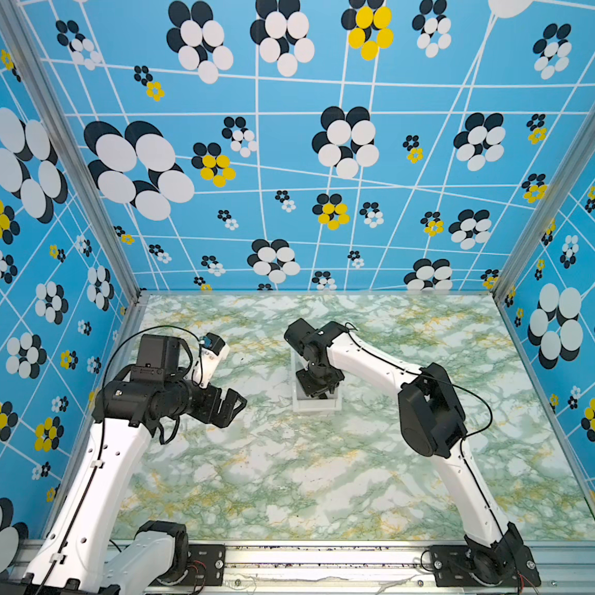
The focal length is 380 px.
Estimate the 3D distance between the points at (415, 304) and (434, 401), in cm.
59.5
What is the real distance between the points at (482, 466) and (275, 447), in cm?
47.8
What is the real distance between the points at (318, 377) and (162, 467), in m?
0.42
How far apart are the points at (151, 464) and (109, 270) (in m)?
0.58
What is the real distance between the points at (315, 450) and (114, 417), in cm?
53.4
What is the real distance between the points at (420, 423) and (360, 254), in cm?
68.6
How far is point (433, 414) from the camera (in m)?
0.59
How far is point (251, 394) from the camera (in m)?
1.00
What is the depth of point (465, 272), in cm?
120.9
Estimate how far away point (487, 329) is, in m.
1.13
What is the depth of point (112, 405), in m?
0.50
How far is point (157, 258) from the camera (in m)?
1.17
